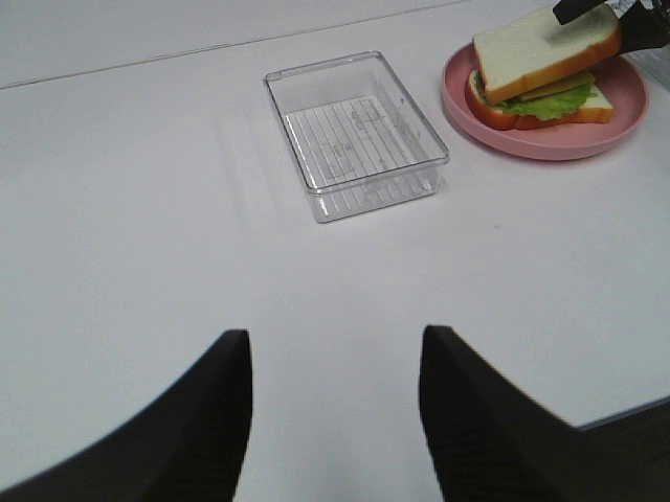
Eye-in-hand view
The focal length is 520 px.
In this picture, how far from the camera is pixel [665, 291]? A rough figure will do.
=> roughly 41 cm
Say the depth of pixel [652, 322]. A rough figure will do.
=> roughly 40 cm
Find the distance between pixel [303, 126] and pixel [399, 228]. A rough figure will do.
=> roughly 18 cm
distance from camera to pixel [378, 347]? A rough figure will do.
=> roughly 39 cm
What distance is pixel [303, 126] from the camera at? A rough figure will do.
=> roughly 57 cm
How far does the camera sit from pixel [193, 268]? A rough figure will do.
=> roughly 45 cm
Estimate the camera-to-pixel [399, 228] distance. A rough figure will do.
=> roughly 47 cm
